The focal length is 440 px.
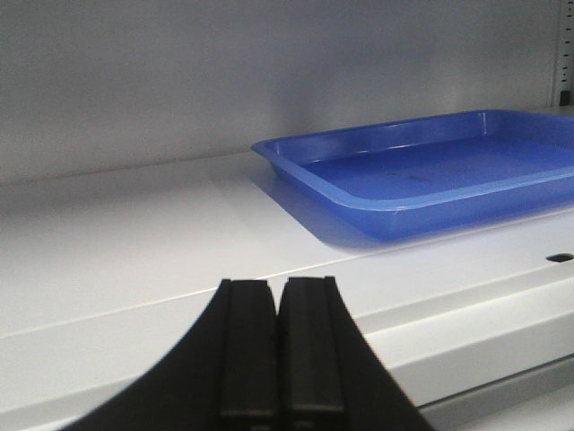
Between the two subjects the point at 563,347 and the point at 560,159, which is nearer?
the point at 563,347

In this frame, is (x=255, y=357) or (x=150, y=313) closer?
(x=255, y=357)

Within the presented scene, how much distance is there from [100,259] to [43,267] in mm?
35

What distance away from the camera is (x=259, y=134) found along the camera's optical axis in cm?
60.0

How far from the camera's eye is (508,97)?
27.96 inches

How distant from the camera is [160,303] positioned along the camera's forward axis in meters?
0.229

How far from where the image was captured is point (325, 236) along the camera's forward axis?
29.6 centimetres

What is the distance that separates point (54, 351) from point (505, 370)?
0.201m

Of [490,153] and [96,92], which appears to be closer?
[490,153]

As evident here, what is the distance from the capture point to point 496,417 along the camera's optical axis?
207 mm

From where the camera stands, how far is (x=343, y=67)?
612 millimetres

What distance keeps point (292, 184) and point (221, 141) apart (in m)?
0.210

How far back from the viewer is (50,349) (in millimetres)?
199

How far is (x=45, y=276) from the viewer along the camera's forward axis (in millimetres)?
275

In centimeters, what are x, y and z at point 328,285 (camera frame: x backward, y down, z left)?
(-10.9, 2.2, -1.3)

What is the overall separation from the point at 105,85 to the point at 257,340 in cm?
50.7

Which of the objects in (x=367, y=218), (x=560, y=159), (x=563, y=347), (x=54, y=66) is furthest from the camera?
(x=54, y=66)

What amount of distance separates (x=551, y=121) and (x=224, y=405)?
1.697 feet

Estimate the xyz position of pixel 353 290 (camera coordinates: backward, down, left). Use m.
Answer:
(-0.227, 0.048, -0.039)

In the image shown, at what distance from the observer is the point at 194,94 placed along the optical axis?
1.836 ft

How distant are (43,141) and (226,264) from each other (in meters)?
0.366

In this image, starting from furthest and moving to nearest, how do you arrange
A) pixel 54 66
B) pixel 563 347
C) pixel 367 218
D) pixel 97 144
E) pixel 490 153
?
1. pixel 97 144
2. pixel 54 66
3. pixel 490 153
4. pixel 367 218
5. pixel 563 347

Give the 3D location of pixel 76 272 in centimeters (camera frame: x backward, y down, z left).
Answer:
(-27.5, 4.7, 12.4)
